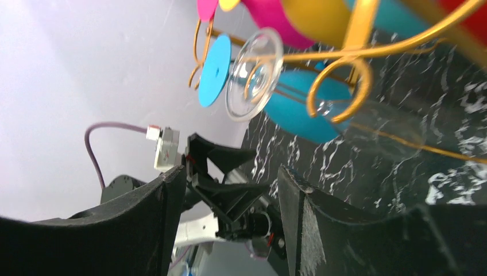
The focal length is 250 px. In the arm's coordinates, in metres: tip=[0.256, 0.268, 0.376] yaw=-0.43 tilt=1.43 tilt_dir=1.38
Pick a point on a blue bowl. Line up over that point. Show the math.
Blue bowl: pixel (286, 111)
Going straight down, the gripper lands at: (474, 210)
Gap right in the image ≈ -0.055 m
Gap up in the image ≈ 0.098 m
Image right, in the arm's axes = (cos(yaw), sin(yaw)) = (cos(-0.43), sin(-0.43)) = (0.909, -0.417)
Image up, in the arm's axes = (-sin(yaw), cos(yaw)) = (0.417, 0.909)
Move = gap right · image right + gap up · image up = -0.055 · (0.909, -0.417) + 0.098 · (0.417, 0.909) = (-0.009, 0.112) m
Target = tip + move = (0.256, 0.268) + (-0.009, 0.112) = (0.247, 0.380) m
Distance to move = √((-0.009)² + 0.112²) = 0.112 m
Lined up to begin with (within 0.02 m)? 0.112 ≥ 0.02, so no
